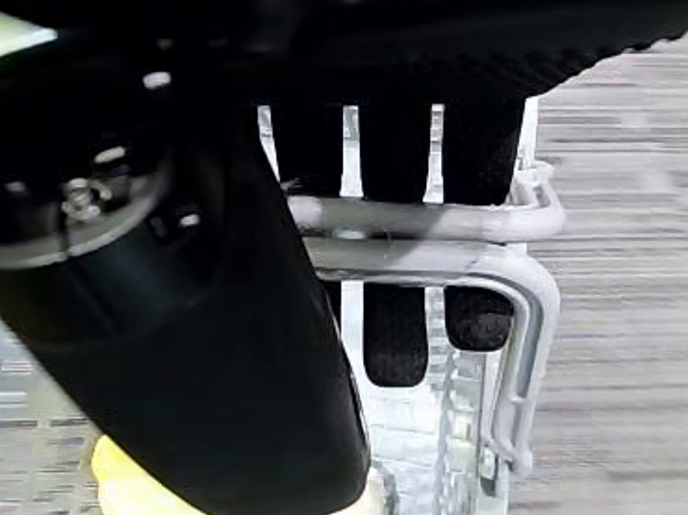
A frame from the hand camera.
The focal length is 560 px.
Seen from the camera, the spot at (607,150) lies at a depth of 32.5 in.
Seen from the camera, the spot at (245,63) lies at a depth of 2.2 in.
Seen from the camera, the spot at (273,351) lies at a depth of 2.6 in.
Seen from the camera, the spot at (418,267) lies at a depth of 4.4 in.
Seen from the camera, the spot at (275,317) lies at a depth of 2.6 in.
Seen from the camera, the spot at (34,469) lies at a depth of 12.3 in.
